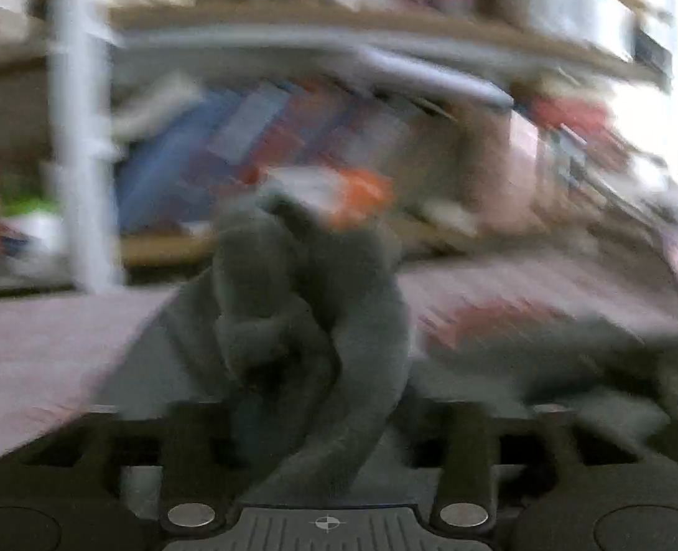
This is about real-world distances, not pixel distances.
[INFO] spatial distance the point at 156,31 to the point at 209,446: 56 cm
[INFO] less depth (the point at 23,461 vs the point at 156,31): the point at 23,461
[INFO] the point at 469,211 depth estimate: 64 cm
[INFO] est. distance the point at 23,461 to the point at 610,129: 91 cm
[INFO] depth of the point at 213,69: 64 cm
